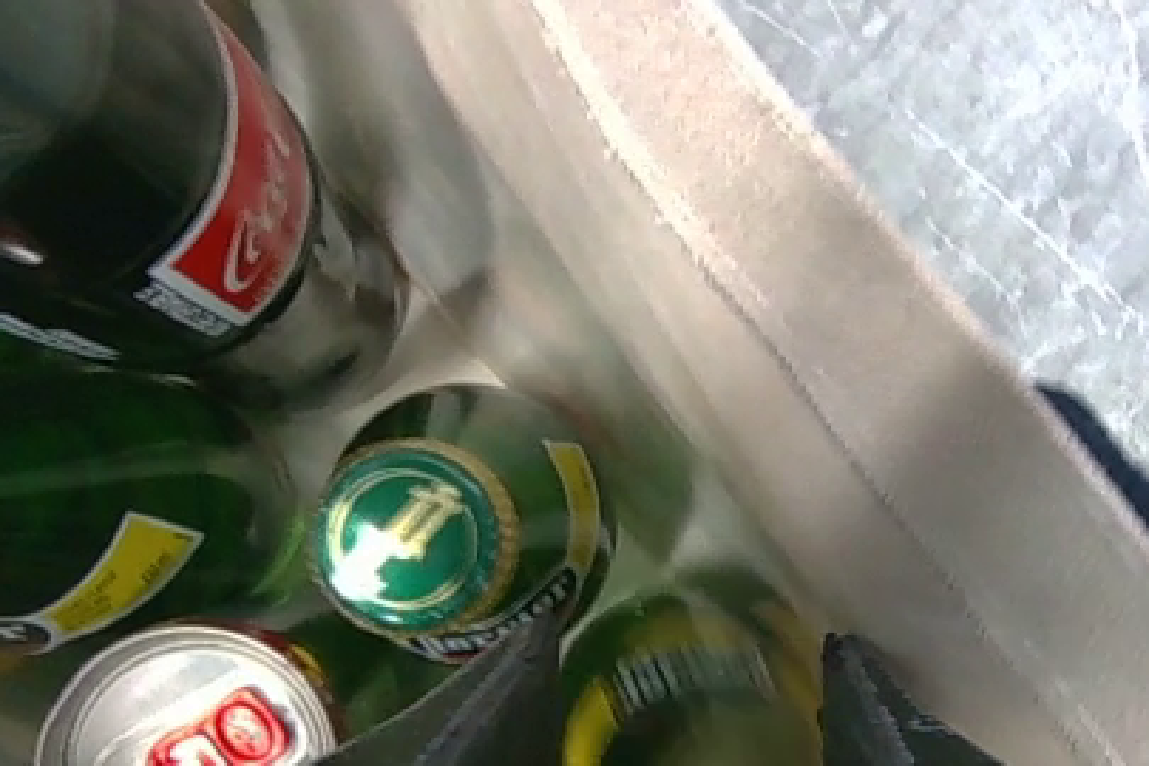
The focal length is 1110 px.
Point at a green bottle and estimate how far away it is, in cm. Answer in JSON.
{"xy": [29, 514], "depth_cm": 19.5}
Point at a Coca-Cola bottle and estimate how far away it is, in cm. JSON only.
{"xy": [66, 160], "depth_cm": 13.8}
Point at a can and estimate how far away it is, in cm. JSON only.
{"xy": [180, 722], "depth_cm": 19.7}
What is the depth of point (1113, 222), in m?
0.36
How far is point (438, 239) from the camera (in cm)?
28.3
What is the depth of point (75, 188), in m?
0.14
